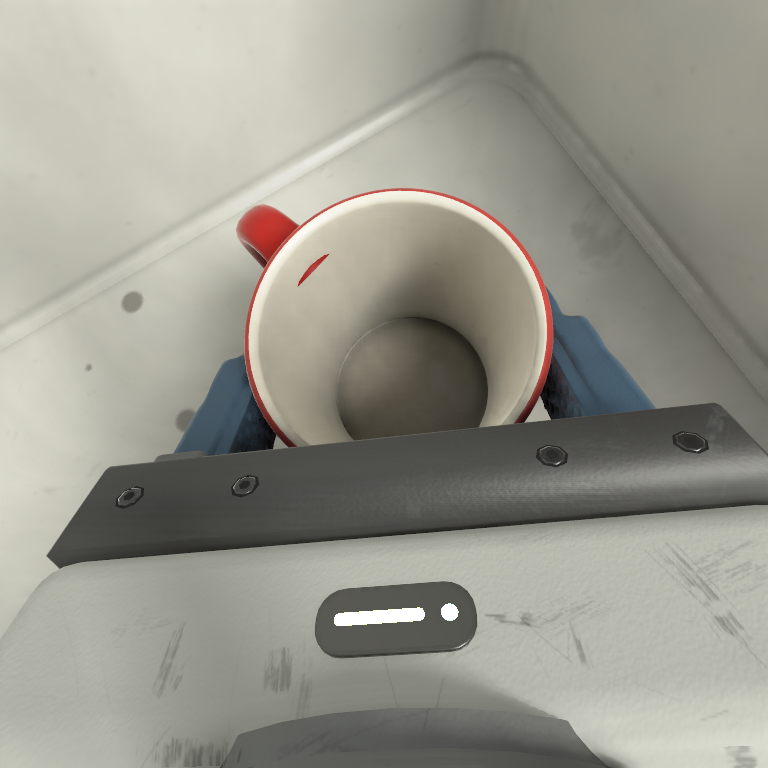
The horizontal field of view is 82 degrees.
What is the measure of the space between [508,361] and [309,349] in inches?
2.75

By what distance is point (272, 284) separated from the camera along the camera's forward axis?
0.397ft

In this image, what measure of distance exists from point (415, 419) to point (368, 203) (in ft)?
0.33

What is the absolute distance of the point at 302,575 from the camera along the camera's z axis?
0.06 m

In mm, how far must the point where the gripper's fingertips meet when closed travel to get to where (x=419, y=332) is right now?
43

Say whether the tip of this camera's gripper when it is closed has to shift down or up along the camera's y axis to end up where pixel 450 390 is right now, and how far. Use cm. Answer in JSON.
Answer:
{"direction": "down", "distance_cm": 2.6}

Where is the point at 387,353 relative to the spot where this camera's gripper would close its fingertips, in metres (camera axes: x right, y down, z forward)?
(-0.004, 0.009, 0.041)

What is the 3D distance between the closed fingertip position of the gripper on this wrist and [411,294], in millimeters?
23

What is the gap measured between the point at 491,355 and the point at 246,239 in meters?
0.10

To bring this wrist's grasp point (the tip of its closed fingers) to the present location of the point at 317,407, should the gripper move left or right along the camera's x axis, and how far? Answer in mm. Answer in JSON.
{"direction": "left", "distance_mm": 30}

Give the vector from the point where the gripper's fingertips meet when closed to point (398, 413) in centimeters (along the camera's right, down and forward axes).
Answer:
(0.1, 3.6, 3.6)

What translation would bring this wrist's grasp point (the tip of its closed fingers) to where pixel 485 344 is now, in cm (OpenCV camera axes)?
(3.5, 0.7, 1.7)

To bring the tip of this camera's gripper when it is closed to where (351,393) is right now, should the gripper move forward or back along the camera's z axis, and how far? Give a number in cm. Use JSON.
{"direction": "forward", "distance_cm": 4.0}

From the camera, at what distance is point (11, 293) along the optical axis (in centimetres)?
23.8

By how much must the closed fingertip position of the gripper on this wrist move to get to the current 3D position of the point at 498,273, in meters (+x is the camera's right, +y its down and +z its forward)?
(0.027, -0.009, -0.034)

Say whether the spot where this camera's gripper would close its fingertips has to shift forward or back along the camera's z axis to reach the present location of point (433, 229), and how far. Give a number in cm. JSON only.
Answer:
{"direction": "back", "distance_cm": 3.1}

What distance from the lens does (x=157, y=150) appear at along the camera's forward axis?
211 millimetres

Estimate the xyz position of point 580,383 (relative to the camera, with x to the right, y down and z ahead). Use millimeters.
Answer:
(46, 0, 104)

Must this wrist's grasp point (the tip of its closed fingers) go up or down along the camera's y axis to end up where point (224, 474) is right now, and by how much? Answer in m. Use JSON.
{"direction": "down", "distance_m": 0.039}

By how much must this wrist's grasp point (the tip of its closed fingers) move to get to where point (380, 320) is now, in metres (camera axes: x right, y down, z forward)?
(-0.007, -0.006, 0.040)
